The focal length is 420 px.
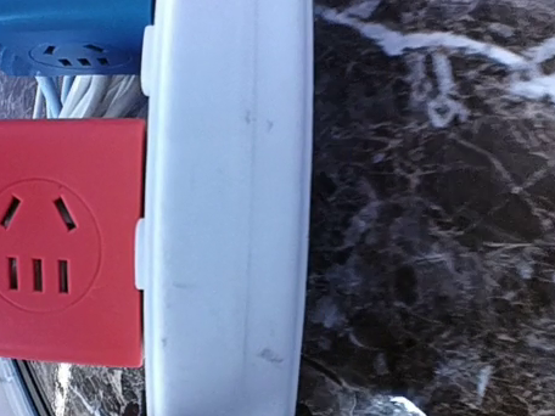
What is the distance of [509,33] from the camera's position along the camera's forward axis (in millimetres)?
91

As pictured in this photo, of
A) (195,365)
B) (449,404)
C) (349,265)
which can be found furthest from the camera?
(349,265)

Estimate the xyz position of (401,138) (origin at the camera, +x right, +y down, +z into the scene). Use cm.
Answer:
(3.5, -1.9, 11.2)

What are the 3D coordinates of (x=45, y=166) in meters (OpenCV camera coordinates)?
(-0.051, -0.010, 0.082)

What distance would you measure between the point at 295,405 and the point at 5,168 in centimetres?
8.4

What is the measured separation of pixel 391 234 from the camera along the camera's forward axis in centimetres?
11.3

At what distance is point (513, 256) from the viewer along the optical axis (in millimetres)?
91

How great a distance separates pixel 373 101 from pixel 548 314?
75mm

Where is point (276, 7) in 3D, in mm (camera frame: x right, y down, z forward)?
(1, -39, 75)

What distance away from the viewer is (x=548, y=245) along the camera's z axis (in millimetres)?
86

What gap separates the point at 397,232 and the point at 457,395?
48mm

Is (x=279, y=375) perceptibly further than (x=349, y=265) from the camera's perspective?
No

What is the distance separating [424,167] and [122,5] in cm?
8.7

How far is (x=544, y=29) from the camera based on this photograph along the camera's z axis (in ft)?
0.28

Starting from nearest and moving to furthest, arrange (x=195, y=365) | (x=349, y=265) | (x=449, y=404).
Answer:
(x=195, y=365) < (x=449, y=404) < (x=349, y=265)

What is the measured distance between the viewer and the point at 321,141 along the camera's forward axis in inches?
5.07

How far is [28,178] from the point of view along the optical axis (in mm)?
81

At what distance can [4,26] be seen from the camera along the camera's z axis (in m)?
0.08

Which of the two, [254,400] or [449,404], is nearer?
[254,400]

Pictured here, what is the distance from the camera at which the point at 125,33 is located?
9.4 cm

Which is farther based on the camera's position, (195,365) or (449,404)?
(449,404)

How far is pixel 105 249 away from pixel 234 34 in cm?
5.3

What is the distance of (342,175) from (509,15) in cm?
6.7
